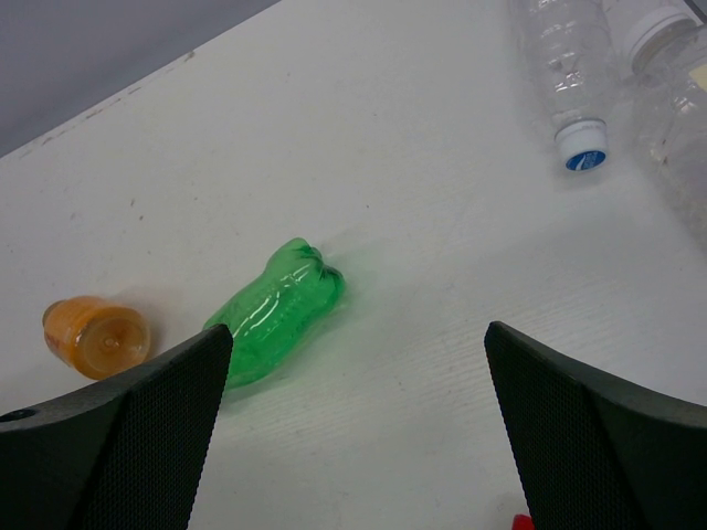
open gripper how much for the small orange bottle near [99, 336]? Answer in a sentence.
To fit around the small orange bottle near [99, 336], the fingers should spread 6.1 cm.

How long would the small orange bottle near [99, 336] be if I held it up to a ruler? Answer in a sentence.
The actual length of the small orange bottle near [99, 336] is close to 9.7 cm.

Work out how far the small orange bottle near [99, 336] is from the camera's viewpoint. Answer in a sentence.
From the viewpoint of this photo, the small orange bottle near [99, 336] is 35.1 cm away.

